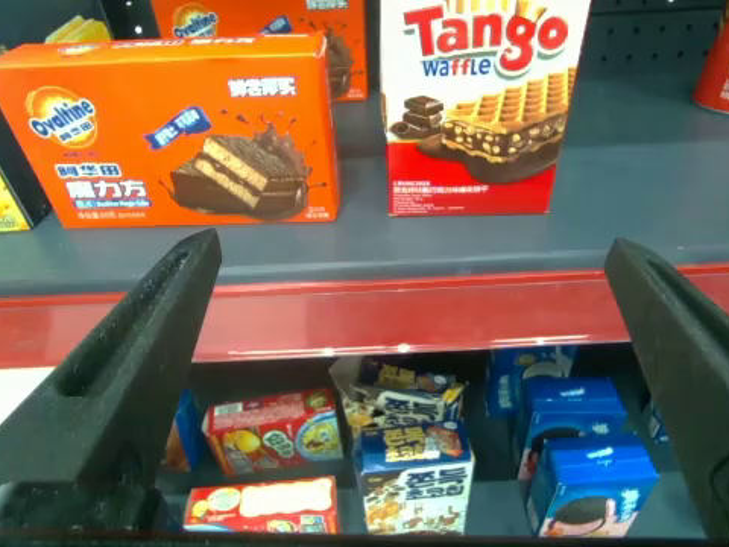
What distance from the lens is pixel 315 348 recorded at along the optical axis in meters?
0.287

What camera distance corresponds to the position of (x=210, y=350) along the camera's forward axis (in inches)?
11.30

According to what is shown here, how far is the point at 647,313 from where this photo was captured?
0.109 m

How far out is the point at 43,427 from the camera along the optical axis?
0.072m

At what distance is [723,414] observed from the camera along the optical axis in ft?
0.274

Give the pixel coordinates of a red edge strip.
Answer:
(497, 310)

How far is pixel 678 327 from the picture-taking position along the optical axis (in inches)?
3.82
